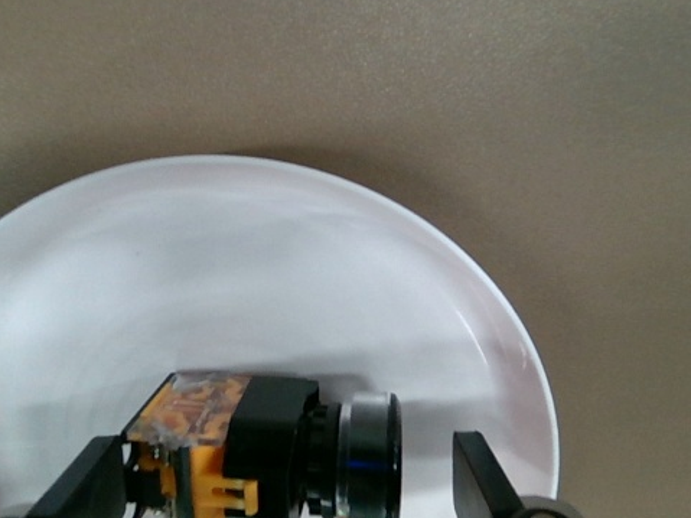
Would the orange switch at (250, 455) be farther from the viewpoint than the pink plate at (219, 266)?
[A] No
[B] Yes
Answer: [A]
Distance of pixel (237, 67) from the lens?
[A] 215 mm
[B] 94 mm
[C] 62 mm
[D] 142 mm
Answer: [D]
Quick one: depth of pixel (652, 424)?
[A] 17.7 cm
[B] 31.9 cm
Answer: [A]
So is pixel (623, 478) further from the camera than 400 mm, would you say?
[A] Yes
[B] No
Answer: [B]
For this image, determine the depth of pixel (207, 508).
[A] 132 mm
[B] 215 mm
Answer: [A]
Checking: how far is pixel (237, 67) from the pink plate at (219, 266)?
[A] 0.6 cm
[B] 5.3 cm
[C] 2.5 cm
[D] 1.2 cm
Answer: [B]
